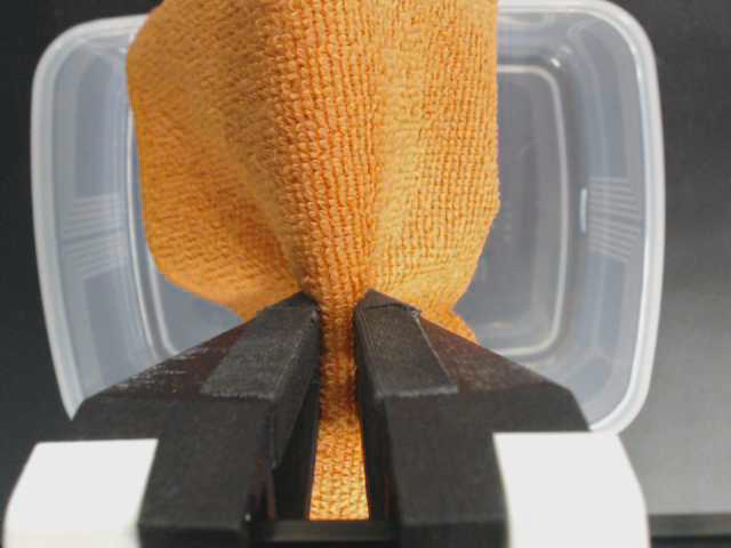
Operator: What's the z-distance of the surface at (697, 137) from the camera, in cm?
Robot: 28.5 cm
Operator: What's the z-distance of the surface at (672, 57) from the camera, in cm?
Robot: 28.1 cm
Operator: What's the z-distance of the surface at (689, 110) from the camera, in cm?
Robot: 28.4 cm
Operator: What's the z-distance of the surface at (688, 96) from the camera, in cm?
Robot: 28.4 cm
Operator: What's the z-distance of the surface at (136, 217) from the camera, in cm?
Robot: 28.9 cm
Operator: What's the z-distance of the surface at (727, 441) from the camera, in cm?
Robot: 30.7 cm
